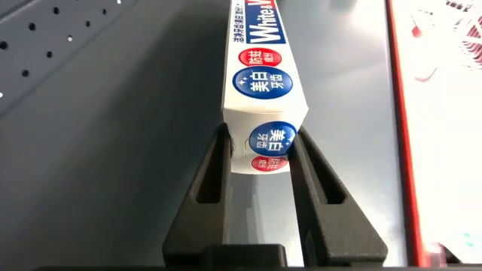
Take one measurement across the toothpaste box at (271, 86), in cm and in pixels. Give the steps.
Actual size ≈ 3.4 cm
Edge pixels: (224, 86), (301, 86)
Apparent size = 301 - 224 = 77 px
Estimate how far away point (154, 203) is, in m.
0.156
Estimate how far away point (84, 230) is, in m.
0.146
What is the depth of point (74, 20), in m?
0.224
